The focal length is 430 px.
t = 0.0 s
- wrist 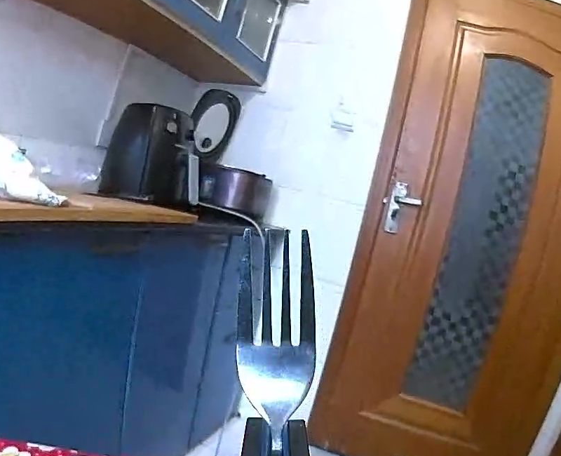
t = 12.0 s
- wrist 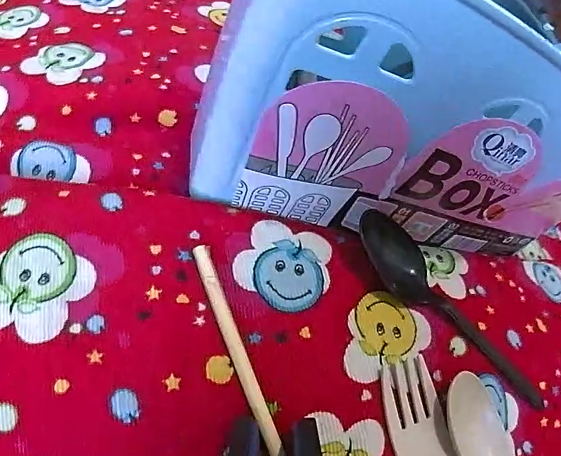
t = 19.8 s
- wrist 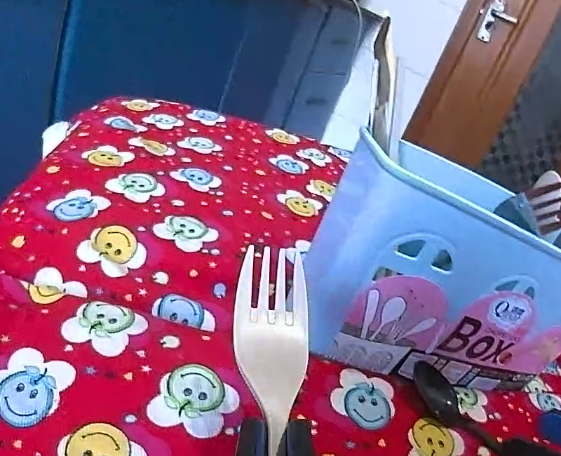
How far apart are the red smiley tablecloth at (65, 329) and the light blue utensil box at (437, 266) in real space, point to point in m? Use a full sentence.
distance from the red smiley tablecloth at (65, 329) to the light blue utensil box at (437, 266) is roughly 0.176 m

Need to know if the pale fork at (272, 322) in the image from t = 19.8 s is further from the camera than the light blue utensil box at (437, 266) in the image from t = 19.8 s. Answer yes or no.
no

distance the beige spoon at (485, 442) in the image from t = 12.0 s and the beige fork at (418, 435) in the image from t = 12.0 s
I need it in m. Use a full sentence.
The Euclidean distance from the beige spoon at (485, 442) in the image from t = 12.0 s to the beige fork at (418, 435) in the image from t = 12.0 s measures 0.028 m.

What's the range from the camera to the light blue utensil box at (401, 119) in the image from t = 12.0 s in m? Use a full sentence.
Looking through the camera, the light blue utensil box at (401, 119) in the image from t = 12.0 s is about 0.133 m away.

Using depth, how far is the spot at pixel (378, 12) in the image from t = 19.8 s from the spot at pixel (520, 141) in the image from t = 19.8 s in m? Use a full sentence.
Taking depth into account, the spot at pixel (378, 12) in the image from t = 19.8 s and the spot at pixel (520, 141) in the image from t = 19.8 s are 0.691 m apart.

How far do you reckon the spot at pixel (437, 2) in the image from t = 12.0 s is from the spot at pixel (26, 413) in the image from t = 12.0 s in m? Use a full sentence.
The spot at pixel (437, 2) in the image from t = 12.0 s and the spot at pixel (26, 413) in the image from t = 12.0 s are 0.158 m apart.

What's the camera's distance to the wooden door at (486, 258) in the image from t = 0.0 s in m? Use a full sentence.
The range from the camera to the wooden door at (486, 258) in the image from t = 0.0 s is 1.362 m.

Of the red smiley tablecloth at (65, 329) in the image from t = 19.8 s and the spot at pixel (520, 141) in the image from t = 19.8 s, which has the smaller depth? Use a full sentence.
Of the red smiley tablecloth at (65, 329) in the image from t = 19.8 s and the spot at pixel (520, 141) in the image from t = 19.8 s, the camera is closer to the red smiley tablecloth at (65, 329) in the image from t = 19.8 s.

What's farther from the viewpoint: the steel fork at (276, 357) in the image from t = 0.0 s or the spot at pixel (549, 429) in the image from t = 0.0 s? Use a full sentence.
Given the steel fork at (276, 357) in the image from t = 0.0 s and the spot at pixel (549, 429) in the image from t = 0.0 s, the farther one from the lens is the spot at pixel (549, 429) in the image from t = 0.0 s.

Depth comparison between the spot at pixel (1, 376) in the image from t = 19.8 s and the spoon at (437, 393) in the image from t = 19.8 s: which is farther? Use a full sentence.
Depth comparison of the spot at pixel (1, 376) in the image from t = 19.8 s and the spoon at (437, 393) in the image from t = 19.8 s: the farther is the spoon at (437, 393) in the image from t = 19.8 s.

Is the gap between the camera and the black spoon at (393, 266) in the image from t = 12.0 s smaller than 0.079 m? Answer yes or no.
no

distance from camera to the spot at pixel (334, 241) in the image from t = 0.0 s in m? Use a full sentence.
From where the picture was taken, the spot at pixel (334, 241) in the image from t = 0.0 s is about 1.551 m away.

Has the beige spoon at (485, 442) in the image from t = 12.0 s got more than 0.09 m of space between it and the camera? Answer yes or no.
yes

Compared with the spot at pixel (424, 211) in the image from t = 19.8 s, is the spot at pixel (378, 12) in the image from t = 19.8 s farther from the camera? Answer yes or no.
yes

